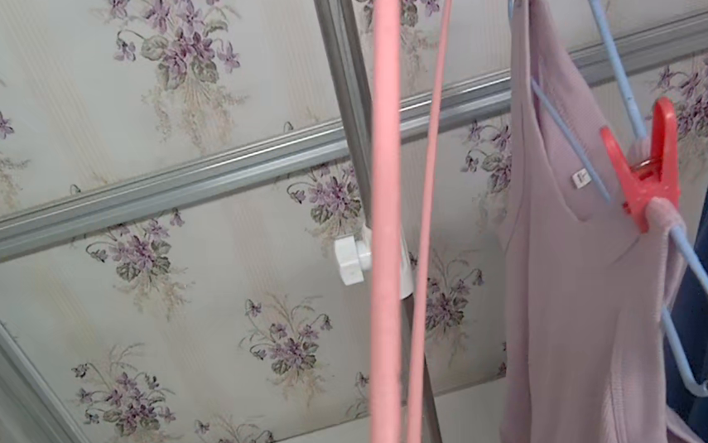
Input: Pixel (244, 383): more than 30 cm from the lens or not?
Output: Yes.
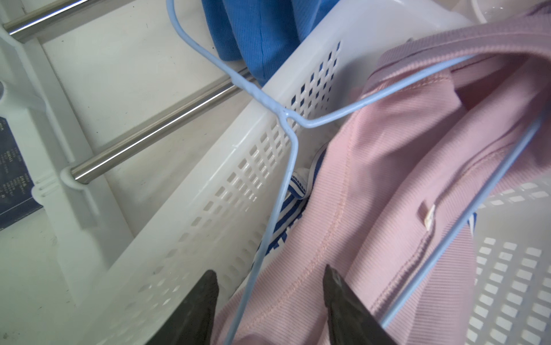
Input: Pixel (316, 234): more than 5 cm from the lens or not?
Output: Yes.
